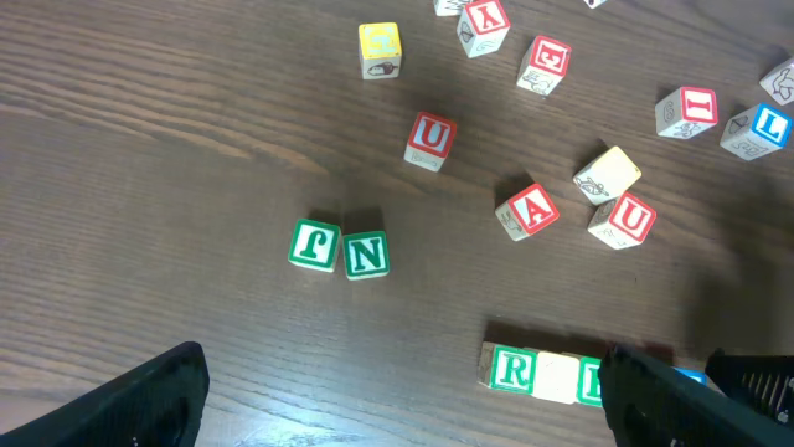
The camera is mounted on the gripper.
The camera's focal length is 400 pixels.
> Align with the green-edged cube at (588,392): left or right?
Right
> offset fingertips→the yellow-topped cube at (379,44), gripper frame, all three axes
Left: 1.5cm, up: 6.0cm and forward: 26.4cm
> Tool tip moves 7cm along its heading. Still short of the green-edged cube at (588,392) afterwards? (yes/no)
Yes
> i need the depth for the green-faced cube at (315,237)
27.3cm
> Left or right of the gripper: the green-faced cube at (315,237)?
Left
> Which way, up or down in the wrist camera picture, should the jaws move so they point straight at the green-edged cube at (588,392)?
Down
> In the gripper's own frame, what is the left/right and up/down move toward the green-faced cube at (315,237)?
Left: 5.6cm and down: 5.6cm
